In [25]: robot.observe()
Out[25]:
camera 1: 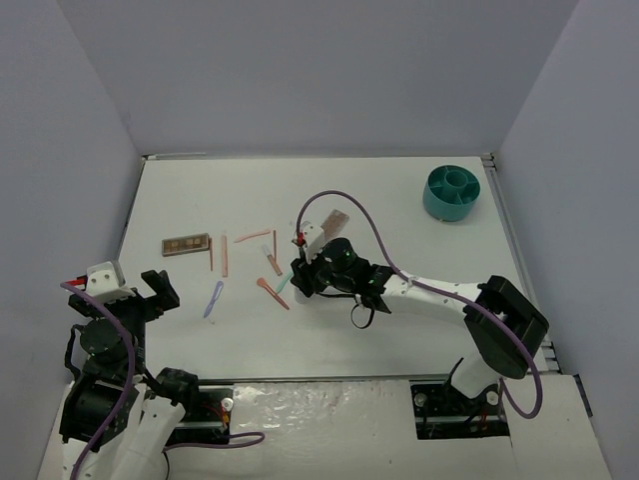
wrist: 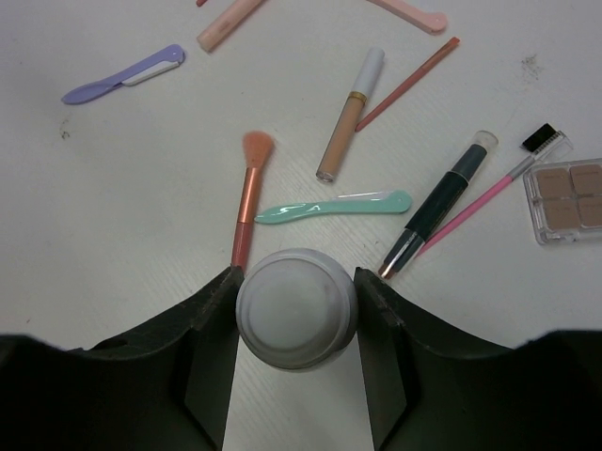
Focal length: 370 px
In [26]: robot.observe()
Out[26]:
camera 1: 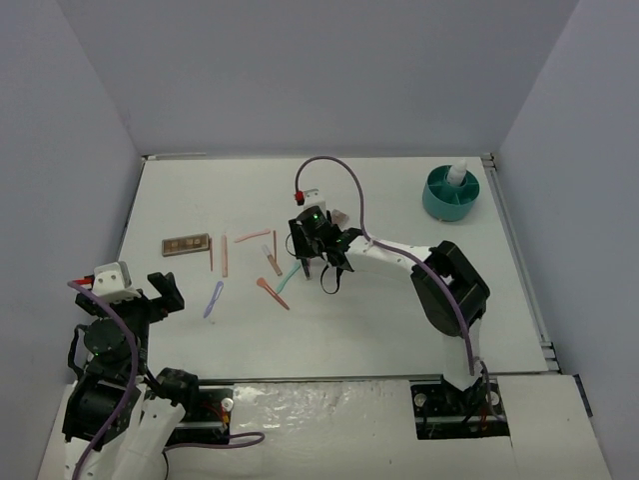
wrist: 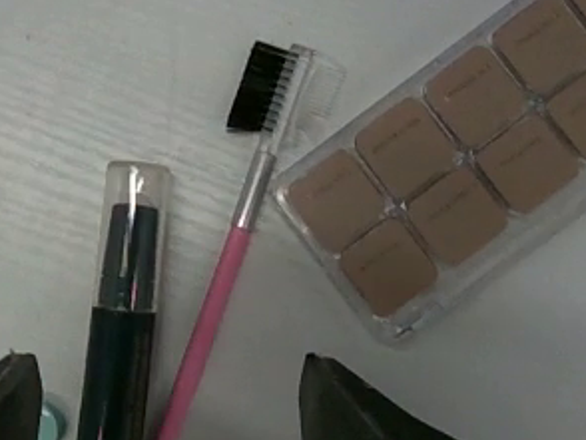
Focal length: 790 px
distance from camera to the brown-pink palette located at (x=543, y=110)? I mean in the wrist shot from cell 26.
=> 203 mm or so.
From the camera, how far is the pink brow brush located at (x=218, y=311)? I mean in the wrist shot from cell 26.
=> The camera is 201 mm from the pink brow brush located at (x=218, y=311).
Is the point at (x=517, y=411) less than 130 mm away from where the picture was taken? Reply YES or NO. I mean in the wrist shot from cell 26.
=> NO.
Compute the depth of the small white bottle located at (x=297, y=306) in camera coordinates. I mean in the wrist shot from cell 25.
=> I'd say 112 mm.
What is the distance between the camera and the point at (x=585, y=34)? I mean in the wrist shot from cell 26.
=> I'd estimate 204 mm.
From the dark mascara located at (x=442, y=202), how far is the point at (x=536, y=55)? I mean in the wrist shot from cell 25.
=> approx 136 mm
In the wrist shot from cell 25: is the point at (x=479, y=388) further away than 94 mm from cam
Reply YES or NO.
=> NO.
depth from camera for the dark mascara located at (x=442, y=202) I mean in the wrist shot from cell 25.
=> Maybe 236 mm.
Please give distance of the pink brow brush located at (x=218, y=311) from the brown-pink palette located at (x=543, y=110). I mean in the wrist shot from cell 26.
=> Close to 93 mm.
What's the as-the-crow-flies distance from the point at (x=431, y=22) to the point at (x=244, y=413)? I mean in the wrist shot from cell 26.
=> My estimate is 111 mm.
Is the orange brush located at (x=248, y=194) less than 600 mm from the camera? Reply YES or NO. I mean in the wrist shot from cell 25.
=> YES.
